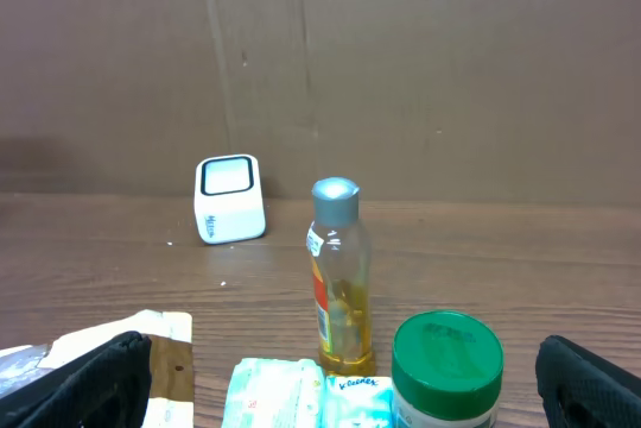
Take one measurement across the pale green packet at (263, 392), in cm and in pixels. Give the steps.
True size ~ 6.8 cm
Edges: (228, 392), (322, 392)
Size in pixels = 322 - 228 = 94 px
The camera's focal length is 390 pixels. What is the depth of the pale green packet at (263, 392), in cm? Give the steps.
Depth = focal length * true size / size in pixels = 390 * 6.8 / 94 = 28.2 cm
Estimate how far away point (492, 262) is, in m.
0.453
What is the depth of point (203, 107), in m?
0.624
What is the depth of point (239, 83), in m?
0.596
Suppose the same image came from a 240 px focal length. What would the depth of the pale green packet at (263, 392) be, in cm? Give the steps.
Depth = focal length * true size / size in pixels = 240 * 6.8 / 94 = 17.4 cm
